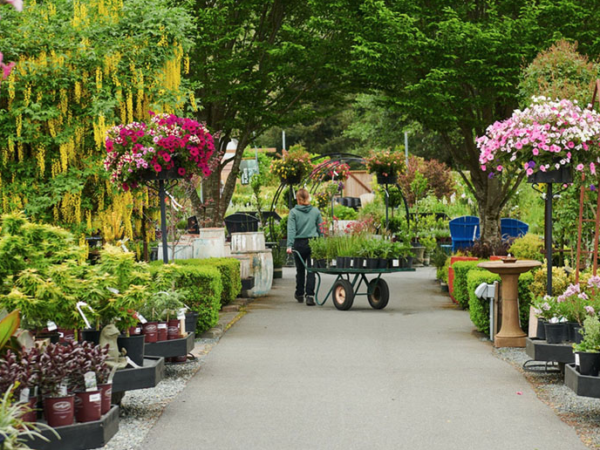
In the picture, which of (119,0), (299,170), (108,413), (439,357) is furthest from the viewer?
(299,170)

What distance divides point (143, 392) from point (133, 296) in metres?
1.48

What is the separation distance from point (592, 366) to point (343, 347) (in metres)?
3.96

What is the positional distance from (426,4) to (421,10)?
48cm

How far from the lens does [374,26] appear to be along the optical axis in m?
15.9

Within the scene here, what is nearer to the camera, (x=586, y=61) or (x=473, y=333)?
(x=473, y=333)

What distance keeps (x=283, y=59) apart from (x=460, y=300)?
260 inches

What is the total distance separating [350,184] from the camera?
40.1m

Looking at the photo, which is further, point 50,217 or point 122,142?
point 50,217

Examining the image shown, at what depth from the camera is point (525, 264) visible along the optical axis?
968 cm

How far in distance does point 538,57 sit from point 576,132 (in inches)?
229

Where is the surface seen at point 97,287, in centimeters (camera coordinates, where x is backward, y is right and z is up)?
(-626, -133, -41)

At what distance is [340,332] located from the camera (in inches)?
440

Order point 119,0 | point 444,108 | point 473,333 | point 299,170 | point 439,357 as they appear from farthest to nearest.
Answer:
point 299,170, point 444,108, point 119,0, point 473,333, point 439,357

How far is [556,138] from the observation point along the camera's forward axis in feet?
28.7

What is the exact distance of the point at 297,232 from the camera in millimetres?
15058

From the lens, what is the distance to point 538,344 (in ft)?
25.1

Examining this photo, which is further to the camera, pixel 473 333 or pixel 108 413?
pixel 473 333

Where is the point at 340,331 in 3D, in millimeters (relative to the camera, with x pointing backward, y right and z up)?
(-11249, 486, -1277)

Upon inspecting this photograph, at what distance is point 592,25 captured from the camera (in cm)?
1539

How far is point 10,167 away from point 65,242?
20.0 ft

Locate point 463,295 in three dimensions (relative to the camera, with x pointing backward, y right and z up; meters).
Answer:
(-13.34, 2.33, -1.00)

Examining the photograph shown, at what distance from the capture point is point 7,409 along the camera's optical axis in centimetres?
425
